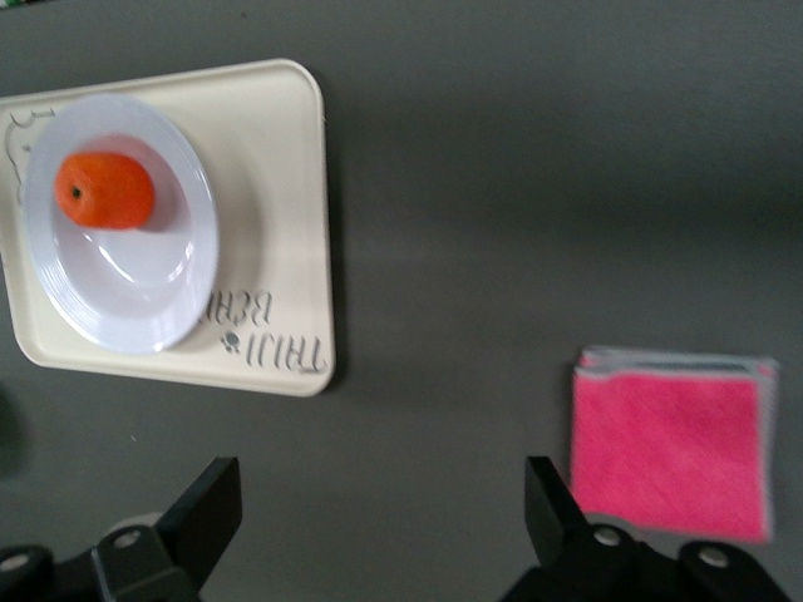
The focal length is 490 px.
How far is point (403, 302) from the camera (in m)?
0.379
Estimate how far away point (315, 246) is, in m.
0.395
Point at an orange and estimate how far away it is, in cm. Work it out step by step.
Location: (106, 190)
Edge pixels: (102, 229), (107, 152)
Size in pixels = √((107 − 102)² + (229 − 152)²) = 77 px
Real size ≈ 6.5 cm
Depth = focal length × real size / size in pixels = 490 × 6.5 / 77 = 41.4 cm
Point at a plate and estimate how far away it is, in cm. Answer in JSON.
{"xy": [139, 302], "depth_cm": 46.6}
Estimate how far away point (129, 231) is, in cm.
45.7
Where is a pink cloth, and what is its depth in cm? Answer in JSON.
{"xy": [670, 438], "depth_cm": 31.7}
